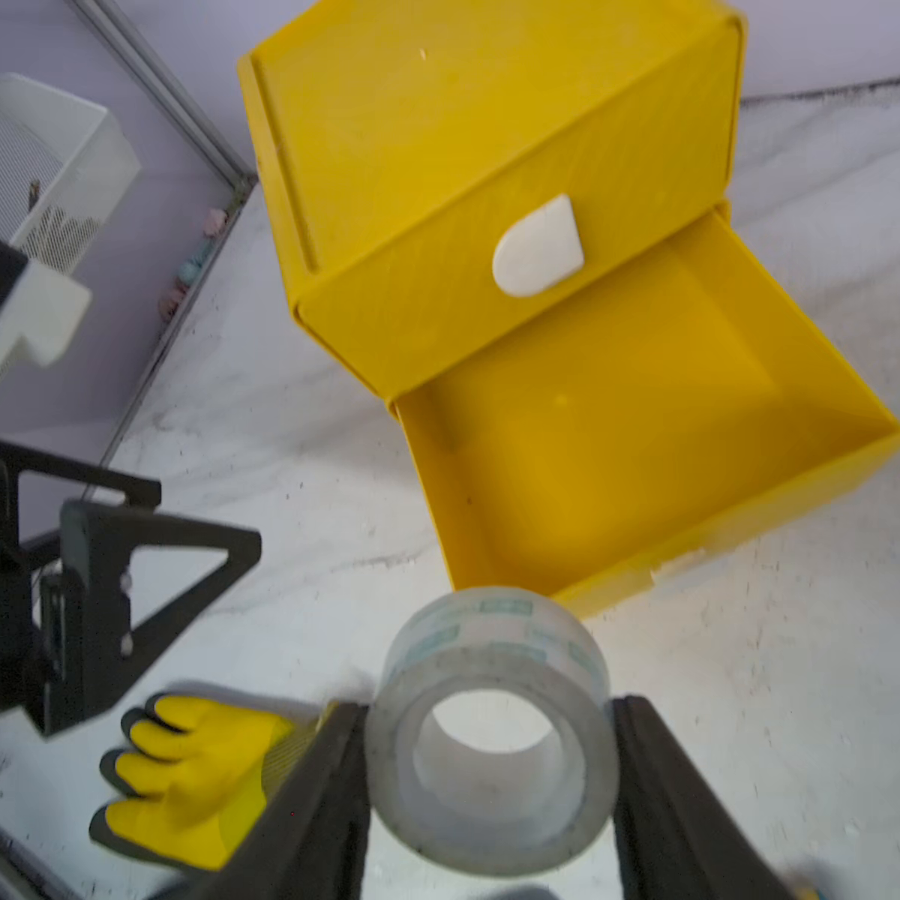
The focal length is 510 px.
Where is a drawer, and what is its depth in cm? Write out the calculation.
Pixel: (437, 117)
Opposite edges: (267, 199), (718, 199)
Size in pixels = 718 - 267 = 451 px
Actual size ≈ 20.0 cm
Distance from the camera = focal length · actual size / size in pixels = 510 · 20.0 / 451 = 22.6 cm
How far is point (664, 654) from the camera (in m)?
0.302
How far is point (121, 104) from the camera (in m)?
0.603
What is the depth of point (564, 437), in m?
0.289
